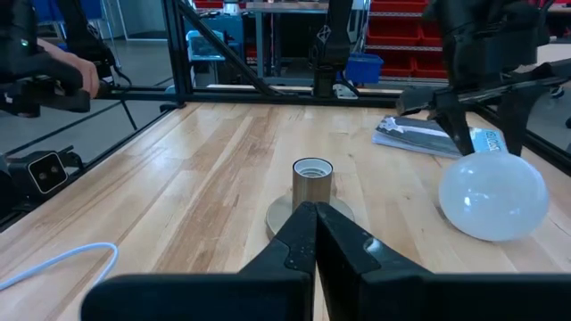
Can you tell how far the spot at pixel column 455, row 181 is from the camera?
around 32.5 centimeters
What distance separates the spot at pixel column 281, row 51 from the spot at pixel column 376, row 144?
around 263.8 centimeters
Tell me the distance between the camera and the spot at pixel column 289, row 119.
around 63.0 centimeters
